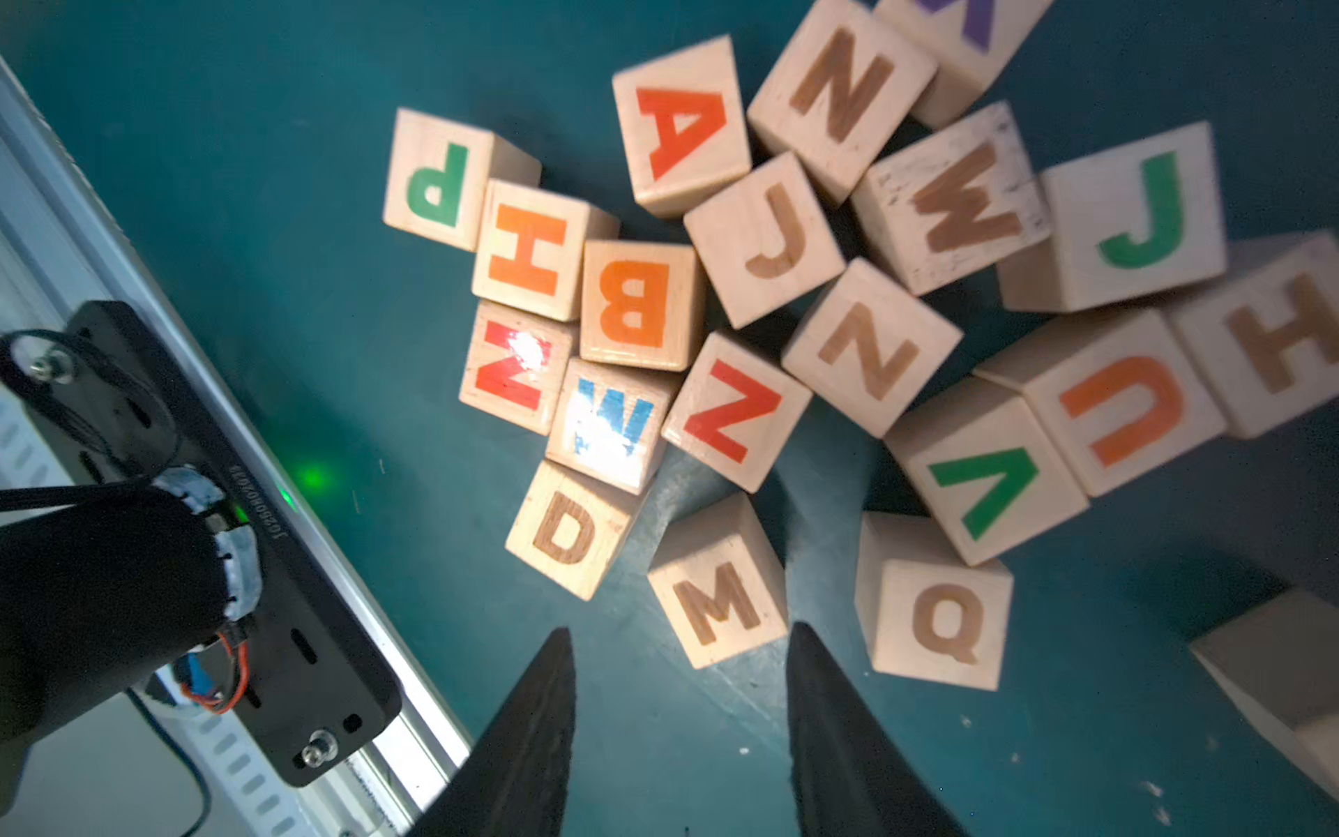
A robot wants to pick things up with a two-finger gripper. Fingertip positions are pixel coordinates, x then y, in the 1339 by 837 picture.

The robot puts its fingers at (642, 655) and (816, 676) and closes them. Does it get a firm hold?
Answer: No

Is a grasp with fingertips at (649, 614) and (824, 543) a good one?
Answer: Yes

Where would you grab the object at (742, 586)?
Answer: [[648, 621], [827, 531]]

